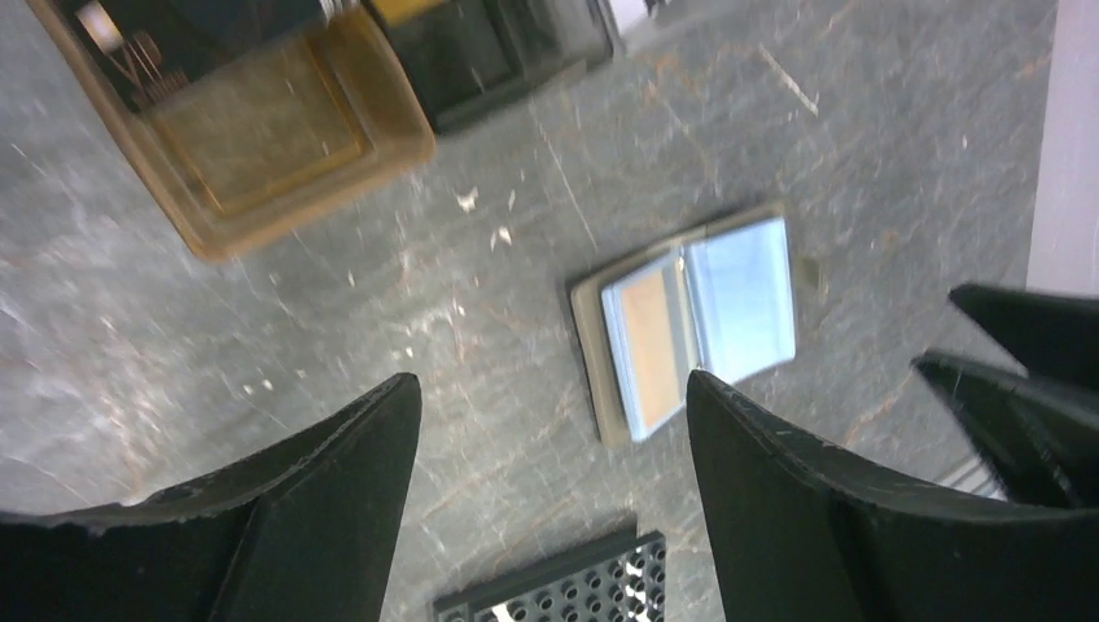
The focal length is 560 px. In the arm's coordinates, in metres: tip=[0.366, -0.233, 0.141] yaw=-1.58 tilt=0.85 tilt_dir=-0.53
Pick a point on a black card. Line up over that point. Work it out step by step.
Black card: at (499, 51)
Where the gripper would land: (417, 312)
Error right in the image ≈ 0.041 m
Error up in the image ≈ 0.117 m
Image right, in the arm's axes = (cos(yaw), sin(yaw)) = (cos(-1.58), sin(-1.58)) = (-0.009, -1.000)
Image up, in the arm's axes = (-sin(yaw), cos(yaw)) = (1.000, -0.009)
Move = error right * image right + error up * image up = 0.041 * (-0.009, -1.000) + 0.117 * (1.000, -0.009) = (0.117, -0.042) m
New position = tip + move = (0.366, -0.233) + (0.117, -0.042) = (0.483, -0.275) m
Length of the move = sqrt(0.117^2 + (-0.042)^2) = 0.124 m
Already lined up (within 0.02 m)? 0.124 >= 0.02, so no
